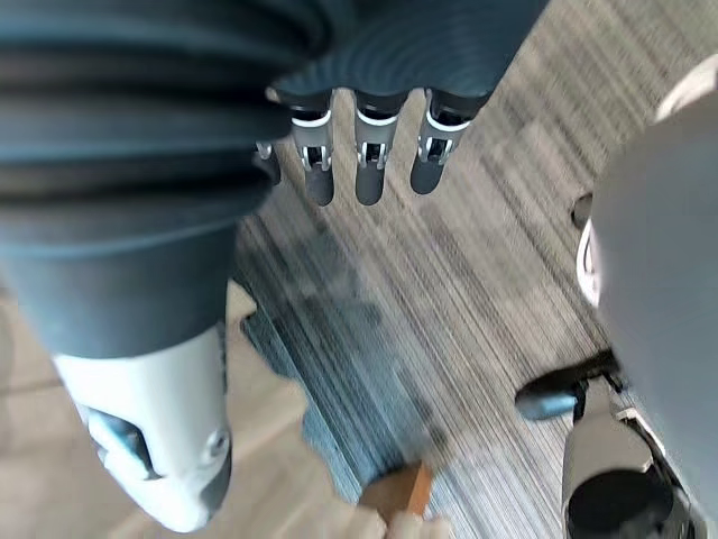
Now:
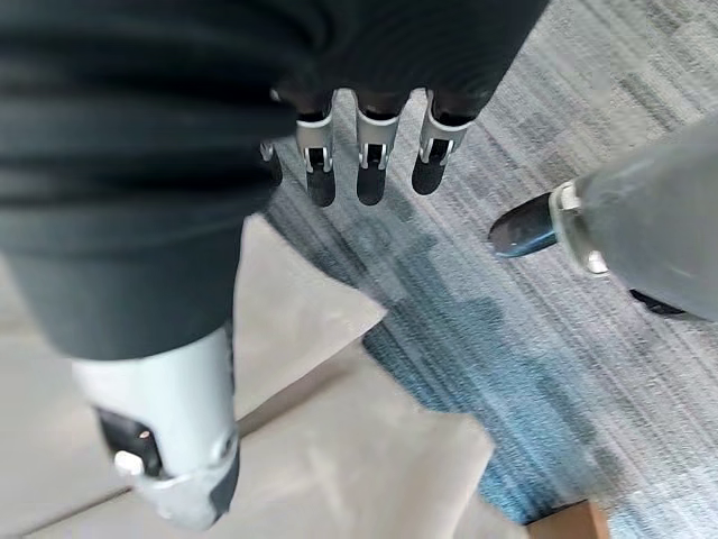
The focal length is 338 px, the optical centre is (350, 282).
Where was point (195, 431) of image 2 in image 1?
on the gripper
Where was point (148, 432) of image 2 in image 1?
on the gripper
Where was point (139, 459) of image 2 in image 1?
on the gripper
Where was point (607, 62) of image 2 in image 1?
[554, 114]
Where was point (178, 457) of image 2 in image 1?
on the gripper
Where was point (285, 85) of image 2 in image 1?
on the gripper
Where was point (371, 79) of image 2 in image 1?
on the gripper
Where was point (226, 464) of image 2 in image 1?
on the gripper
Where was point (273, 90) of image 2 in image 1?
on the gripper
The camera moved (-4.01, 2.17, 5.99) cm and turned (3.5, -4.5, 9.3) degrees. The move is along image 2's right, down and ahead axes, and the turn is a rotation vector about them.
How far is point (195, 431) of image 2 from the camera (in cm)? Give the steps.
Same point in image 1: it moves with the camera, so can't triangulate
Depth by eye ≈ 6.9 cm
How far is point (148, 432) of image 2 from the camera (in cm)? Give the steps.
Same point in image 1: it moves with the camera, so can't triangulate
Depth by eye ≈ 6.5 cm
